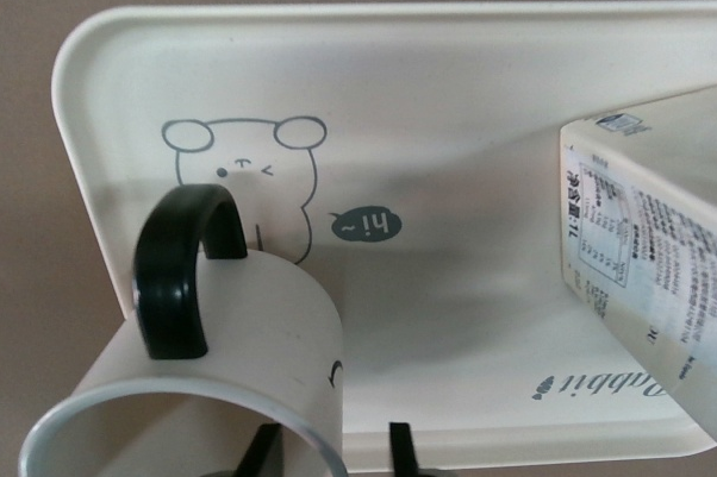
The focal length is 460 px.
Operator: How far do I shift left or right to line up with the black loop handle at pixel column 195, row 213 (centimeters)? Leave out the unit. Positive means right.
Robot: -3.6
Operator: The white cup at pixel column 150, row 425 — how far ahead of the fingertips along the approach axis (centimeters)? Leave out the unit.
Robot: 1.6
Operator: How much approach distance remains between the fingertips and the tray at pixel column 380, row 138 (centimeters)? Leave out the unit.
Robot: 1.6
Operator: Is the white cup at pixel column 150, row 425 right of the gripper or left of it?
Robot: left
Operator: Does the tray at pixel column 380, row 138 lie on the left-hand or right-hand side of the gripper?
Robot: right
